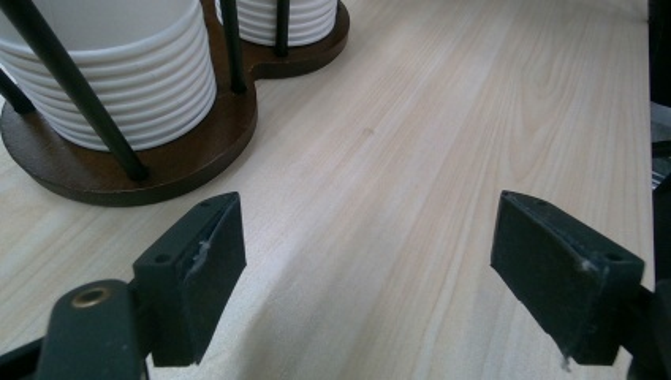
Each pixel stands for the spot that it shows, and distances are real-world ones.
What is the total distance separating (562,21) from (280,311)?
33.6 cm

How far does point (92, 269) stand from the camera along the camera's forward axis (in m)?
0.124

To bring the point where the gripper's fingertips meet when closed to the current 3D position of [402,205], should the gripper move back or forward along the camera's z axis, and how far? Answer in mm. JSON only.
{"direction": "forward", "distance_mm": 48}

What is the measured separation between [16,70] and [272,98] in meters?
0.104

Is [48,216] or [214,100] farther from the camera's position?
[214,100]

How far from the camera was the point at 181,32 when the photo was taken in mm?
125

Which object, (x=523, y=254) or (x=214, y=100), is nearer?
(x=523, y=254)

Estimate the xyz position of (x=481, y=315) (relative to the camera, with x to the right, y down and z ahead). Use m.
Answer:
(0.058, 0.050, 0.136)

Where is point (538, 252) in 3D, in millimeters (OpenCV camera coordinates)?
(46, 14, 77)

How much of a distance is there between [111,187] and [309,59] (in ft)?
0.399

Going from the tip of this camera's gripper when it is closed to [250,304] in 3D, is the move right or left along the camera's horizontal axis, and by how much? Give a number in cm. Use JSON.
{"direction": "left", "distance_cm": 4.1}

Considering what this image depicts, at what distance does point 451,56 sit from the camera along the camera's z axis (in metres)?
0.239

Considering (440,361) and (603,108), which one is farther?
(603,108)

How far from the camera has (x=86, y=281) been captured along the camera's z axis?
0.399 ft

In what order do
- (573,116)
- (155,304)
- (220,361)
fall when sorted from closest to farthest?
1. (155,304)
2. (220,361)
3. (573,116)

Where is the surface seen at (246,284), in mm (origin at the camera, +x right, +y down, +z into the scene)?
(-34, 35, 130)

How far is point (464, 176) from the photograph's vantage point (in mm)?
177

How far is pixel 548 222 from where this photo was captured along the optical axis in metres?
0.076

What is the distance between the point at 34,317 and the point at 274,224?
0.281ft

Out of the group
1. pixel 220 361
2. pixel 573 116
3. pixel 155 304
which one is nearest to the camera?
pixel 155 304

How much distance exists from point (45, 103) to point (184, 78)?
50mm

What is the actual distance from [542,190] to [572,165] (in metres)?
0.033

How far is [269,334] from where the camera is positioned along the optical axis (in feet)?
0.396

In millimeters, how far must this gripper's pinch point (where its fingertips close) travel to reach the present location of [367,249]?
37

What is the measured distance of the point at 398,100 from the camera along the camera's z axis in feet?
0.668

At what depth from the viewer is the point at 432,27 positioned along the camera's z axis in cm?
25.8

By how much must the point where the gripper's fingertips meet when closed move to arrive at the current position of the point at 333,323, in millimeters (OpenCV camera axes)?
(-11, 42, 13)
